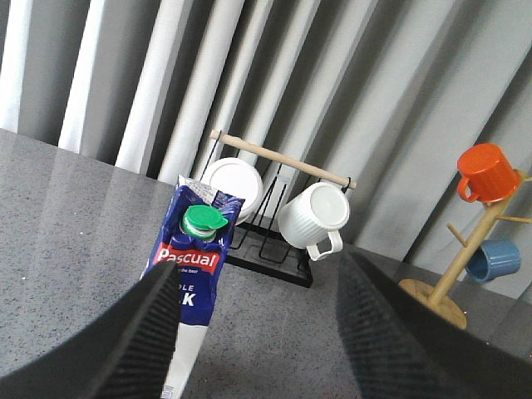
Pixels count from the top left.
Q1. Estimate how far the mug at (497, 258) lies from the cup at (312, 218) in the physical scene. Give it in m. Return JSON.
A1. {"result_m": 0.366}

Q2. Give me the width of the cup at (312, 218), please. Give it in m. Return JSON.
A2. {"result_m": 0.117}

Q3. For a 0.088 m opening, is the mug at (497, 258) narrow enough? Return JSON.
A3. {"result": true}

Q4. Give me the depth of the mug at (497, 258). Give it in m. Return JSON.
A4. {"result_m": 0.715}

